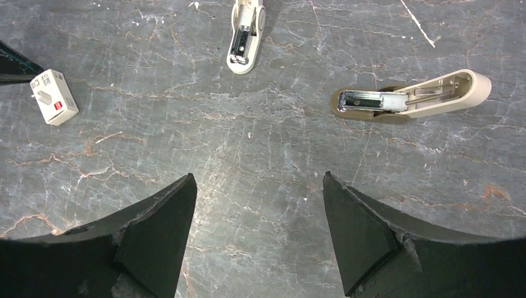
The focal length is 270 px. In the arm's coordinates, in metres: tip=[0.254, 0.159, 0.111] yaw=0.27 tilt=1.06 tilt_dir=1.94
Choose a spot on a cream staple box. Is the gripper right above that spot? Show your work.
Cream staple box: at (51, 92)
Going straight down, the gripper lands at: (279, 186)
Gap right in the picture ≈ -0.247 m
Gap up in the picture ≈ 0.102 m
Picture right, in the arm's axes = (cos(yaw), sin(yaw)) = (cos(0.27), sin(0.27)) = (0.964, 0.267)
Picture up, in the arm's axes = (-sin(yaw), cos(yaw)) = (-0.267, 0.964)
Move = gap right × picture right + gap up × picture up = -0.247 × (0.964, 0.267) + 0.102 × (-0.267, 0.964) = (-0.265, 0.032) m
New position = tip + move = (0.254, 0.159) + (-0.265, 0.032) = (-0.011, 0.191) m
Length of the move = √((-0.265)² + 0.032²) = 0.267 m
Lined up (within 0.02 m)? 0.267 ≥ 0.02, so no
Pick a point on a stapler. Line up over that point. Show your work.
Stapler: at (453, 92)
Going straight down, the gripper lands at: (279, 186)
Gap right in the picture ≈ 0.124 m
Gap up in the picture ≈ 0.059 m
Picture right, in the arm's axes = (cos(yaw), sin(yaw)) = (cos(0.27), sin(0.27)) = (0.964, 0.267)
Picture up, in the arm's axes = (-sin(yaw), cos(yaw)) = (-0.267, 0.964)
Move = gap right × picture right + gap up × picture up = 0.124 × (0.964, 0.267) + 0.059 × (-0.267, 0.964) = (0.104, 0.090) m
New position = tip + move = (0.254, 0.159) + (0.104, 0.090) = (0.358, 0.249) m
Length of the move = √(0.104² + 0.090²) = 0.138 m
Lined up before moving (within 0.02 m)? 0.138 ≥ 0.02, so no
